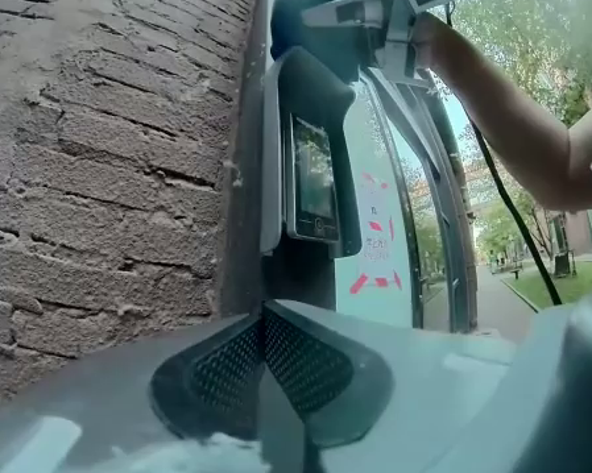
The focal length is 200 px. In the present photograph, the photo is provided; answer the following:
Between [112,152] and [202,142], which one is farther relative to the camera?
[202,142]

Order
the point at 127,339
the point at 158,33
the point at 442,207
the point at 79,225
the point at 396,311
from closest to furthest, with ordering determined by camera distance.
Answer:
the point at 79,225
the point at 127,339
the point at 158,33
the point at 396,311
the point at 442,207

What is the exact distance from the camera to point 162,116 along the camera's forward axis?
0.232 m

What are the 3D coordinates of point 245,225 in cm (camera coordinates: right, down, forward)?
(-5.6, -1.1, 22.1)

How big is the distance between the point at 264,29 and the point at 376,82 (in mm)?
1508

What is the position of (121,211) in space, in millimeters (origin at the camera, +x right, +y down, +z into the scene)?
(-216, -25, 191)

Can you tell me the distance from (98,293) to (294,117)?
0.323 metres

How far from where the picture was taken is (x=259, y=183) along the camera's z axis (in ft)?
0.679

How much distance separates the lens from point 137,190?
0.206 metres

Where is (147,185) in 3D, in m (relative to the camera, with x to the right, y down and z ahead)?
(-0.200, -0.065, 0.216)

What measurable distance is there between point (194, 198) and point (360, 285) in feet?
1.851

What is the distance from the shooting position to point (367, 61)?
20.6 cm

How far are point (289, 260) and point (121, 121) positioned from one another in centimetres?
30.3

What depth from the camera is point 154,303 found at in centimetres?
21.1

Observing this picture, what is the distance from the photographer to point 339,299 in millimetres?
569

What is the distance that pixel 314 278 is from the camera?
0.798ft

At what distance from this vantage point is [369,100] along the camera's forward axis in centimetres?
111.8

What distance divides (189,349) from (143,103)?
0.346 meters

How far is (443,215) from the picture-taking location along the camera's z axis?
7.563 feet

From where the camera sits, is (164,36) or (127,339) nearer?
(127,339)

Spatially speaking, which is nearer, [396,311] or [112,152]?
[112,152]

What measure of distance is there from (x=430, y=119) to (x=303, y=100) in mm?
4050

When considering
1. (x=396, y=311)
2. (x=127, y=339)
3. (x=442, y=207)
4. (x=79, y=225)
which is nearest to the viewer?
(x=79, y=225)
